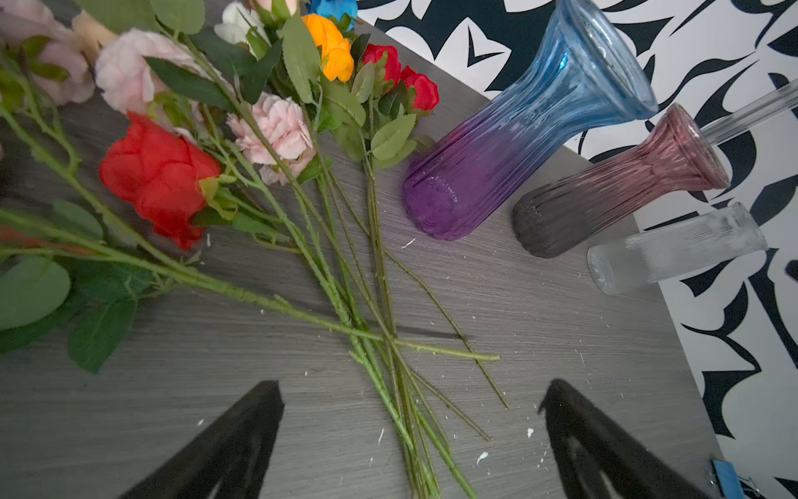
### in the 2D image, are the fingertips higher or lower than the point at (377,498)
In the 2D image, the fingertips appear higher than the point at (377,498).

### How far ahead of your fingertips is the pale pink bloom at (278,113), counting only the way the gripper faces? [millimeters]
The gripper's remaining advance to be level with the pale pink bloom at (278,113) is 183 mm.

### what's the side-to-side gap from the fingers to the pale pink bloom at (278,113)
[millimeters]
The TCP must translate sideways to align with the pale pink bloom at (278,113), by 104 mm left.

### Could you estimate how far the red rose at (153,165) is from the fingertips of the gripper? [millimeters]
Measured from the fingertips, the red rose at (153,165) is 197 mm away.

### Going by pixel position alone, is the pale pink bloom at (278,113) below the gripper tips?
No.

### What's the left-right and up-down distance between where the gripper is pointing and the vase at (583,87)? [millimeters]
Centering the claw on the vase at (583,87) means moving it 130 mm right and 89 mm up.

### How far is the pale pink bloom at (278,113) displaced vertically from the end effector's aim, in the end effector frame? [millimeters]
In the tool frame, the up-or-down offset from the tool line to the pale pink bloom at (278,113) is 72 mm up.

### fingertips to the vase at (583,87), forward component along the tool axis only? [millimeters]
The gripper's remaining advance to be level with the vase at (583,87) is 169 mm.

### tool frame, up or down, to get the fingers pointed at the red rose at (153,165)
In the tool frame, pointing straight at the red rose at (153,165) requires the gripper to move up.

